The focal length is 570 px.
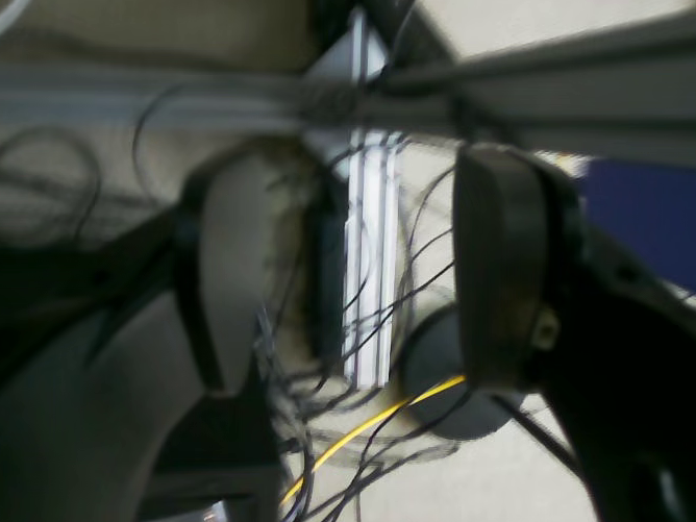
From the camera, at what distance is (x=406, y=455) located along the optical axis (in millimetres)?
896

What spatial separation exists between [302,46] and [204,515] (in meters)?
0.585

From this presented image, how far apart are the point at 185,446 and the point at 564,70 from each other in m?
0.278

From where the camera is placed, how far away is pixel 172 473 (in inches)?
11.45

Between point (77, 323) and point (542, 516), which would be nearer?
point (77, 323)

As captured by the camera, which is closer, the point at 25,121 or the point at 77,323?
the point at 77,323

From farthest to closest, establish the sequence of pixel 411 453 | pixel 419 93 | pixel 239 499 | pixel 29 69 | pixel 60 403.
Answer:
pixel 411 453 > pixel 29 69 > pixel 419 93 > pixel 239 499 > pixel 60 403

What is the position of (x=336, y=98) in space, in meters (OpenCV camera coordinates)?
(-0.014, -0.201, 0.687)

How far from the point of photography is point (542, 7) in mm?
778

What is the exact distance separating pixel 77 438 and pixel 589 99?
0.258 meters

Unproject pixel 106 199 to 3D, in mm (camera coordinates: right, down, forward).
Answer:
(-304, -79, 726)

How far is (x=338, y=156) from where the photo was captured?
0.724 meters

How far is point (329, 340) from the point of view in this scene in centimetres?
77.8

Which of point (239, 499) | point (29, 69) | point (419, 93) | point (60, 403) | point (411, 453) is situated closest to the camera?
point (60, 403)

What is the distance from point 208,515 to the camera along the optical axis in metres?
0.300

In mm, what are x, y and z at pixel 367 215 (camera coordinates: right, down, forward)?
(27, -62, 752)

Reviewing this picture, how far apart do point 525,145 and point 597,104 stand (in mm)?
68

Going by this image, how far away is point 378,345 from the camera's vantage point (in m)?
0.810

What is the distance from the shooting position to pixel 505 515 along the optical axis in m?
0.973

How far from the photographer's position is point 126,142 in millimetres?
714

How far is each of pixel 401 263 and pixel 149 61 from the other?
425 mm

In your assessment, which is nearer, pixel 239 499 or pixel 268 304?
pixel 239 499

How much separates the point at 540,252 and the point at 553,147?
22.8 centimetres
